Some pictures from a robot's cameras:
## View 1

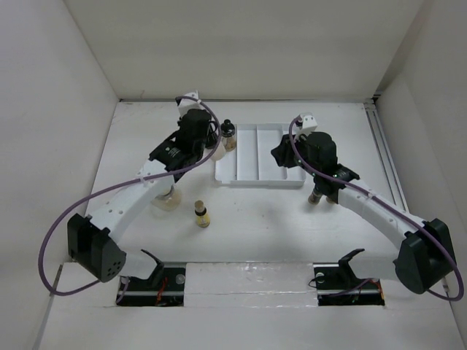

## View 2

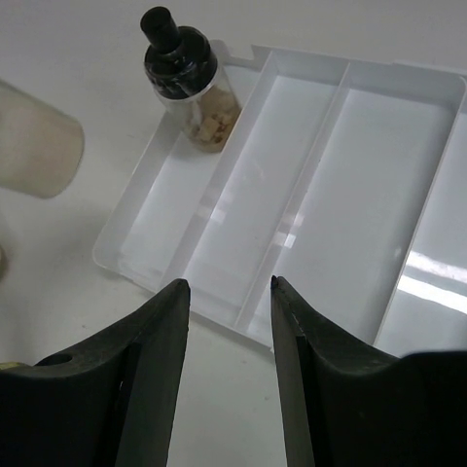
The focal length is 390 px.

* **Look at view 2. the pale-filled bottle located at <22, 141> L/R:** Left
